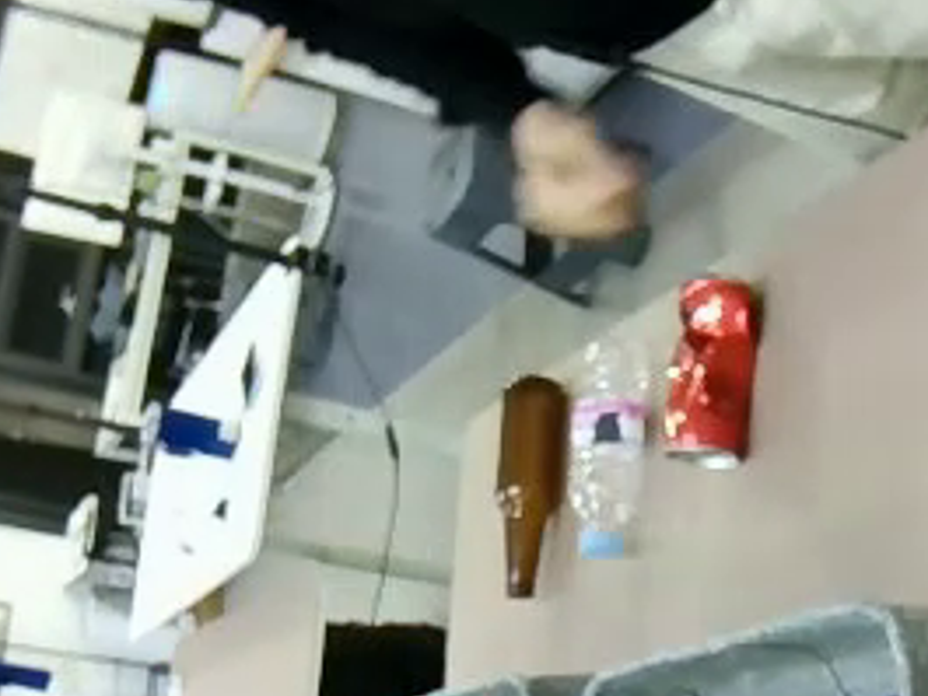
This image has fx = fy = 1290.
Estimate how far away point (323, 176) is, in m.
4.979
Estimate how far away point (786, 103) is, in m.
0.975
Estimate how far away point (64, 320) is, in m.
6.004
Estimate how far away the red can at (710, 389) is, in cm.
88.8
